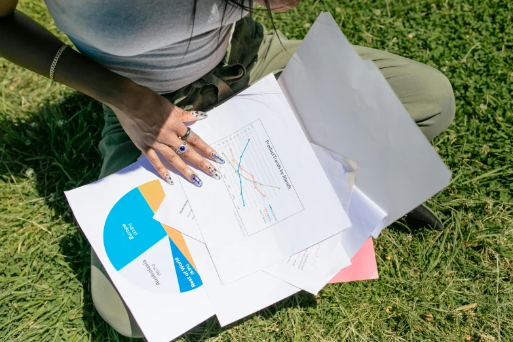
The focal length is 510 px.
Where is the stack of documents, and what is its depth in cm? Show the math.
Location: (246, 210)
Opposite edges: (113, 281), (409, 118)
Size in pixels = √((409 - 113)² + (281 - 118)²) = 338 px
Actual size ≈ 51.7 cm
Depth = focal length × actual size / size in pixels = 510 × 51.7 / 338 = 78.0 cm
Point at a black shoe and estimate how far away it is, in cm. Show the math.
Location: (423, 219)
Opposite edges: (405, 215), (443, 223)
Size in pixels = √((443 - 405)² + (223 - 215)²) = 39 px
Actual size ≈ 7.4 cm
Depth = focal length × actual size / size in pixels = 510 × 7.4 / 39 = 96.8 cm
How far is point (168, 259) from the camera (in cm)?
78.7
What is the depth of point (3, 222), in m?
1.043
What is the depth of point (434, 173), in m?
0.640
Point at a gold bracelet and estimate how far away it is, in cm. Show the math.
Location: (56, 60)
Opposite edges: (50, 78), (64, 44)
Size in pixels = √((64 - 50)² + (78 - 44)²) = 37 px
Actual size ≈ 5.5 cm
Depth = focal length × actual size / size in pixels = 510 × 5.5 / 37 = 75.8 cm
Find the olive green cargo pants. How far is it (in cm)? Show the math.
Location: (238, 76)
Opposite edges: (91, 251), (395, 55)
Size in pixels = √((395 - 91)² + (251 - 55)²) = 362 px
Actual size ≈ 59.8 cm
Depth = focal length × actual size / size in pixels = 510 × 59.8 / 362 = 84.2 cm
